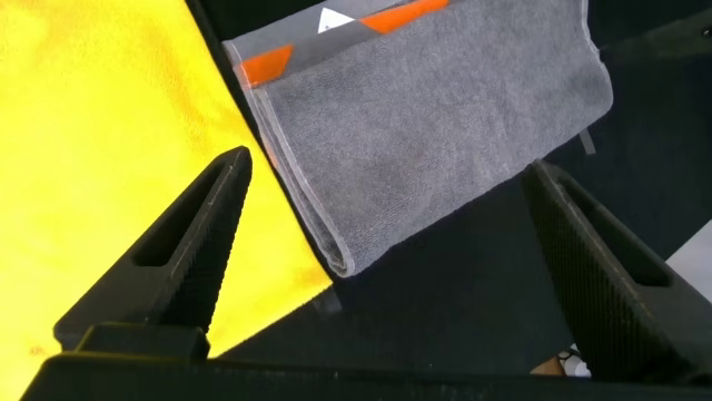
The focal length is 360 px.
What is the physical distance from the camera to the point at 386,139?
11.33 inches

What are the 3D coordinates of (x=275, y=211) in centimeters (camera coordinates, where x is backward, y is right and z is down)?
(-26.0, -5.3, 0.9)

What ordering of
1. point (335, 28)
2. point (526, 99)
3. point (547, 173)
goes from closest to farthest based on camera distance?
point (547, 173) → point (335, 28) → point (526, 99)

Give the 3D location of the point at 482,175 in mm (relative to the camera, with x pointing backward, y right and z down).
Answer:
(-317, 118, -21)

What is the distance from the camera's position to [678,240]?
0.412 m

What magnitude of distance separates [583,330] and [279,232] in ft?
0.670

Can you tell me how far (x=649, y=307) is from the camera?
0.234 feet

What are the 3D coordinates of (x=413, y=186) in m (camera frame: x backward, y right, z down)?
(-0.295, 0.053, -0.010)

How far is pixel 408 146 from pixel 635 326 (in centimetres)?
23.3

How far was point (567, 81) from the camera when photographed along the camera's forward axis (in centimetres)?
35.5

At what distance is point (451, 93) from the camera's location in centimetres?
31.0

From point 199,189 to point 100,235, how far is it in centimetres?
17.1

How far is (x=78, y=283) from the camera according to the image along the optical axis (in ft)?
0.726

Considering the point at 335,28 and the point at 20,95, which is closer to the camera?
the point at 20,95

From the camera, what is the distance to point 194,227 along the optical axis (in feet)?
0.288

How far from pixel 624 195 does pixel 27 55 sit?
530 mm

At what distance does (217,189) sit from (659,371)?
10.6cm

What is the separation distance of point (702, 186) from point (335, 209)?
0.465m

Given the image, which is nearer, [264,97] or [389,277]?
[264,97]

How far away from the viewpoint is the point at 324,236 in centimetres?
25.3

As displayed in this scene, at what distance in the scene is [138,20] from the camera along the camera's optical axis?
0.764 feet

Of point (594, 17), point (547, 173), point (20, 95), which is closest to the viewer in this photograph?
point (547, 173)

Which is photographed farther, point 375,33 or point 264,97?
point 375,33
